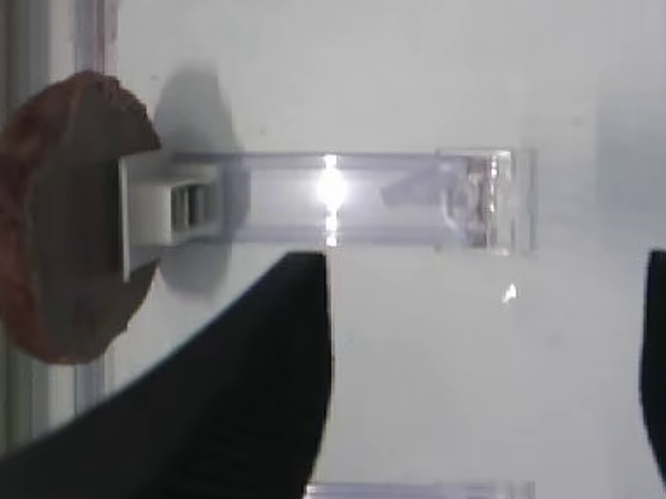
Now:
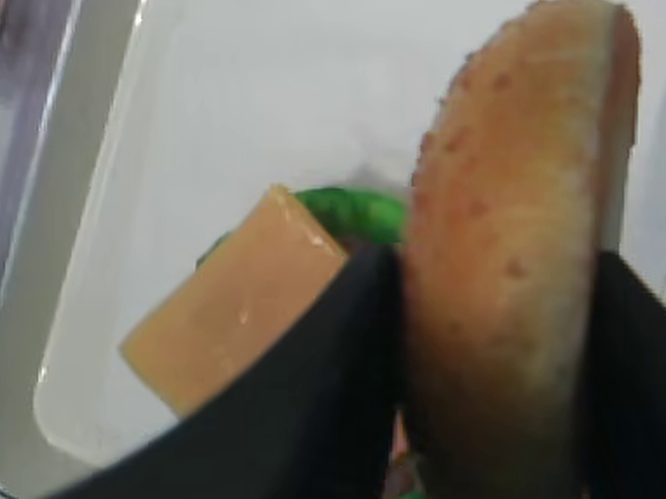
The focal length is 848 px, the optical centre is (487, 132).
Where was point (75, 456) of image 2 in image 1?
out of view
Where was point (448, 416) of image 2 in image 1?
out of view
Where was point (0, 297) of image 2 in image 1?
out of view
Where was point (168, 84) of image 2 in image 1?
out of view
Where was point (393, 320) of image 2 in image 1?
on the gripper
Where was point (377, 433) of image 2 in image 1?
on the gripper
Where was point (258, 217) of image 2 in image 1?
out of view
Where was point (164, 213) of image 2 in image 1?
out of view
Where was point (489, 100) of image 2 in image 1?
out of view
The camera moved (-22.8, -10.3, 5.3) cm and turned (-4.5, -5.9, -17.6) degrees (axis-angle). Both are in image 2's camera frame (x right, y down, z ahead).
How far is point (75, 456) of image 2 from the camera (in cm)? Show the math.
Same point in image 1: out of view, so can't triangulate
Depth: about 35.2 cm
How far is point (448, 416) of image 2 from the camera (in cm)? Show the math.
Same point in image 1: out of view, so can't triangulate
Depth: about 10.1 cm
